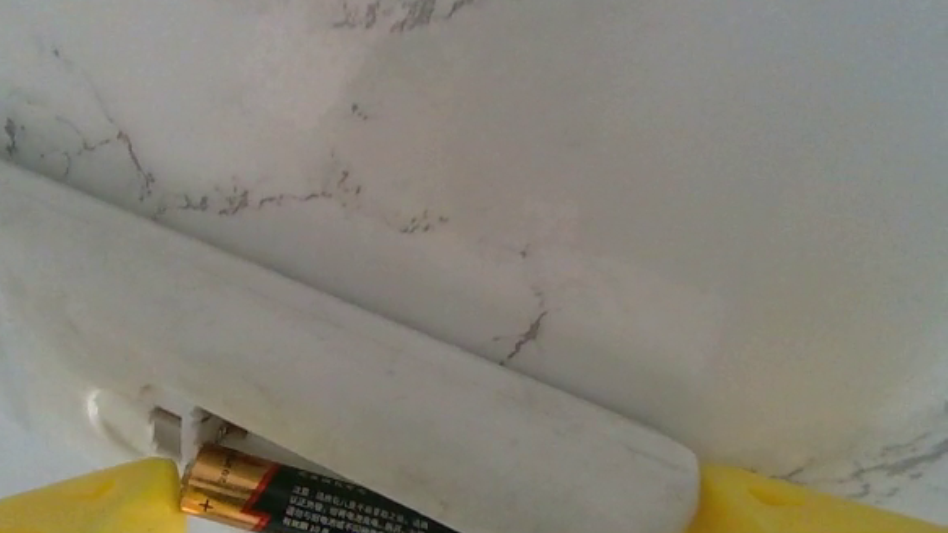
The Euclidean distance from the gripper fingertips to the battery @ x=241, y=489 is 2.7 cm.
